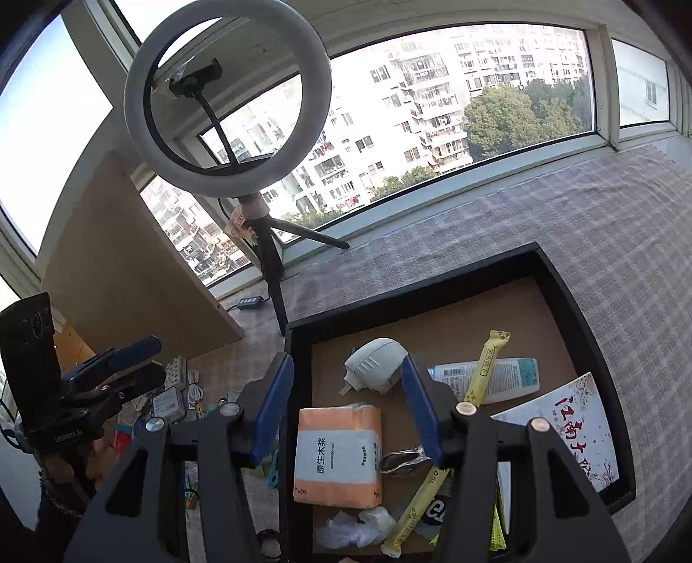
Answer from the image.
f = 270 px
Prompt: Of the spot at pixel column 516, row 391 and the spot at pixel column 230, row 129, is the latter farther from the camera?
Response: Yes.

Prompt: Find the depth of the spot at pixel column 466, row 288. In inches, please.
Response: That's 12.1 in.

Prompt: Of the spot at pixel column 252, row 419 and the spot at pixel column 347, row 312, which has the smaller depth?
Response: The spot at pixel column 252, row 419, it seems.

